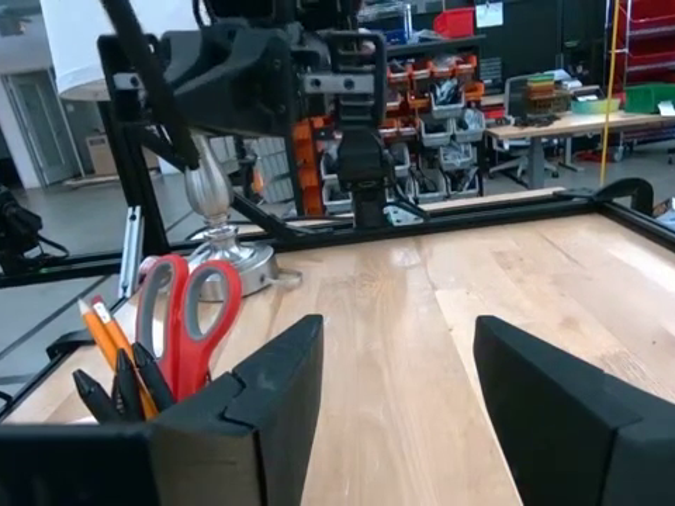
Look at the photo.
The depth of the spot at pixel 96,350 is 518 mm.
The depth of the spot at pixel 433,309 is 493 mm.
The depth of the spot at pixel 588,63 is 3515 mm.
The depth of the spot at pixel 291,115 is 264 mm.
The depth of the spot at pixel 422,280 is 566 mm.
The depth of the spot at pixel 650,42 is 3445 mm.
